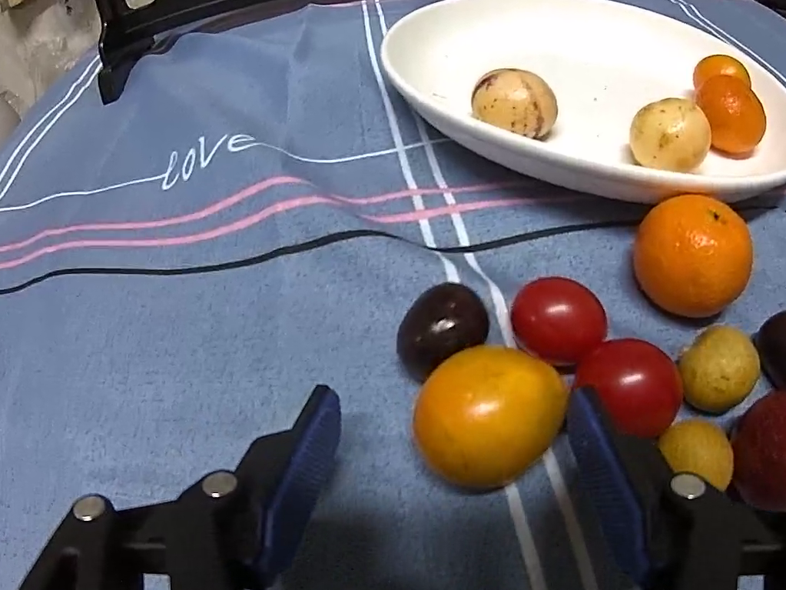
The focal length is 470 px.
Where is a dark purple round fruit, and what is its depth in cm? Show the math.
Location: (446, 319)
Opposite edges: (397, 352), (481, 301)
Span in the image = sqrt((481 - 397)**2 + (352 - 301)**2) = 98 px
Actual span ~ 2.9 cm
Distance = focal length * actual span / span in the image = 470 * 2.9 / 98 = 13.9 cm
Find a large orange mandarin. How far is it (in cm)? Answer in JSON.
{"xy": [693, 246], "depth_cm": 14.0}
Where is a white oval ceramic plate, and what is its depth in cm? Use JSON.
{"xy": [608, 58], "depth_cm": 29.4}
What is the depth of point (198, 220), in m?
0.19
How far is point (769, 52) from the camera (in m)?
0.33
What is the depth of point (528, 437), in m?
0.11
